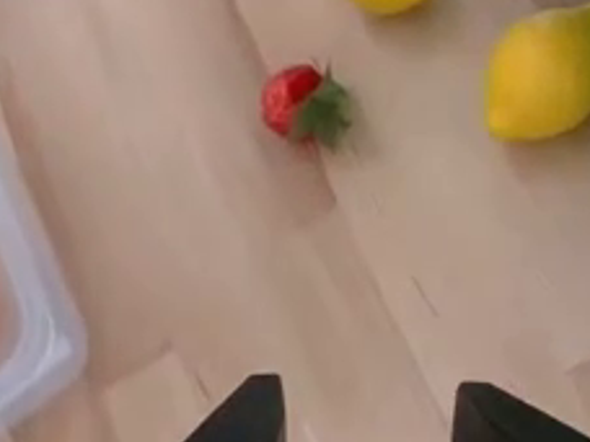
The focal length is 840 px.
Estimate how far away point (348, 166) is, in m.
0.36
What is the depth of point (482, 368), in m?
0.31
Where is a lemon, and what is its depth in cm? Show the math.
Pixel: (549, 63)
Edges: (547, 11), (547, 135)
Size in pixels = 135 - 11 = 124 px
Real size ~ 4.5 cm
Distance = focal length * real size / size in pixels = 840 * 4.5 / 124 = 30.5 cm
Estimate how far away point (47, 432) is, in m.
0.38
